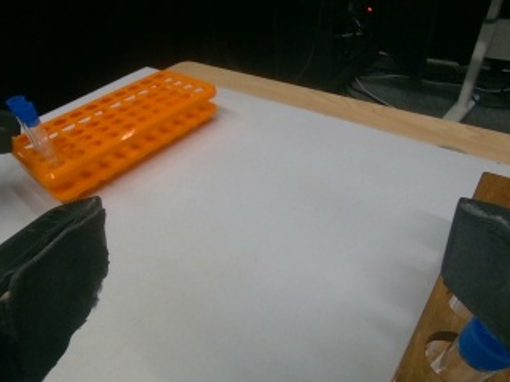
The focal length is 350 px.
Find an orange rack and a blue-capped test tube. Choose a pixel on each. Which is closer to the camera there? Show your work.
Orange rack: pixel (109, 134), depth ≈ 39.9 cm
Blue-capped test tube: pixel (19, 105), depth ≈ 31.2 cm
Compare the depths: 31.2 < 39.9
Closer: blue-capped test tube
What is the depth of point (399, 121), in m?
0.47
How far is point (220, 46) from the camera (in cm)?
168.6
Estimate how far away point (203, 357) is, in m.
0.24
